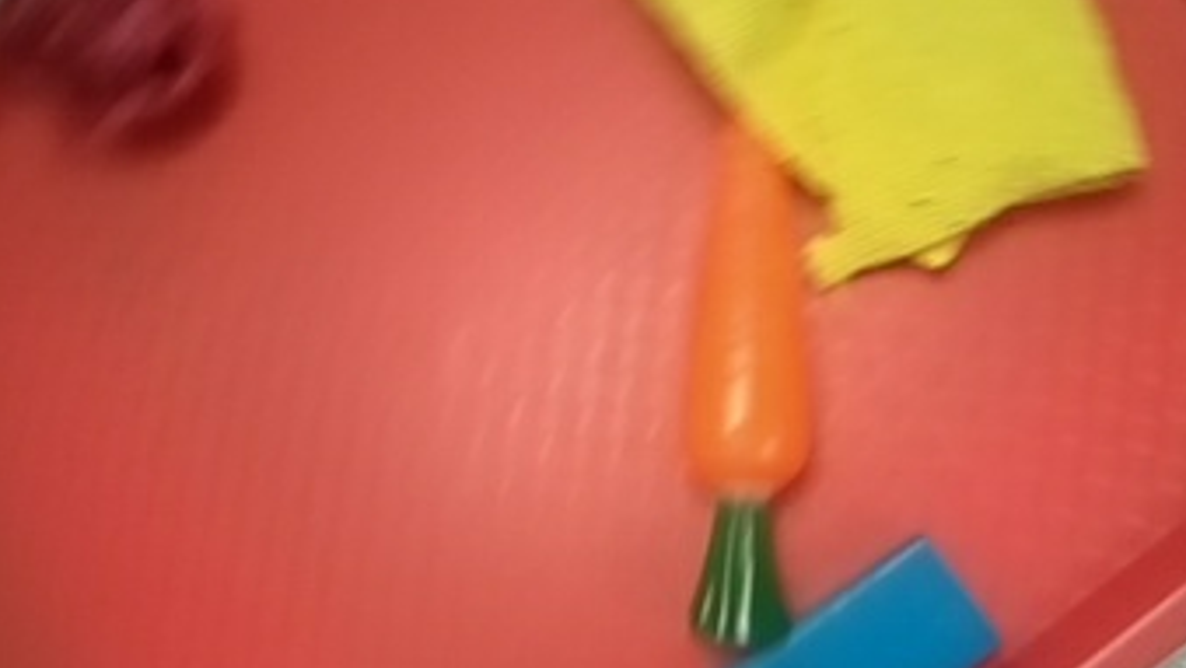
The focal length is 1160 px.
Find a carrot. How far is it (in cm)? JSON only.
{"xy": [743, 403], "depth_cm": 24.8}
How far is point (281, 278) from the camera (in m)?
0.28
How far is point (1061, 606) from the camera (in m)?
0.26
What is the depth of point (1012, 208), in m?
0.27
